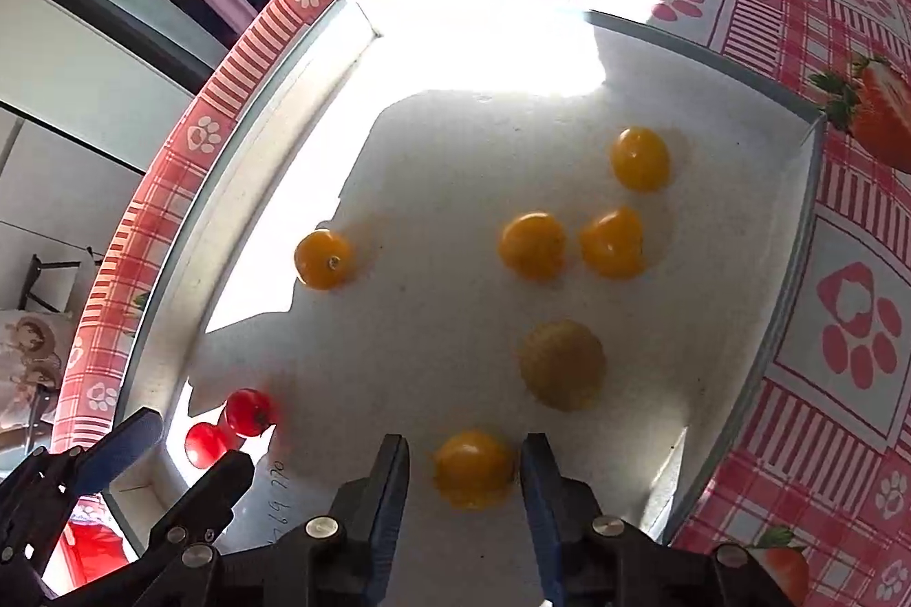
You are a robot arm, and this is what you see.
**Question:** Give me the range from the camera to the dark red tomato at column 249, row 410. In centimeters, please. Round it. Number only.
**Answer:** 15

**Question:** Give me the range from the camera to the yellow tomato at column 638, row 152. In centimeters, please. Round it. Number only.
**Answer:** 12

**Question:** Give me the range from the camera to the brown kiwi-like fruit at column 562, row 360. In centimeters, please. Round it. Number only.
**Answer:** 11

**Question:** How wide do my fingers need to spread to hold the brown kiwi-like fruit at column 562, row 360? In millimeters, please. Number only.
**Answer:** 24

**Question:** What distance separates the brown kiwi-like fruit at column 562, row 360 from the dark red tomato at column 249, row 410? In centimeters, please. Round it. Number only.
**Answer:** 11

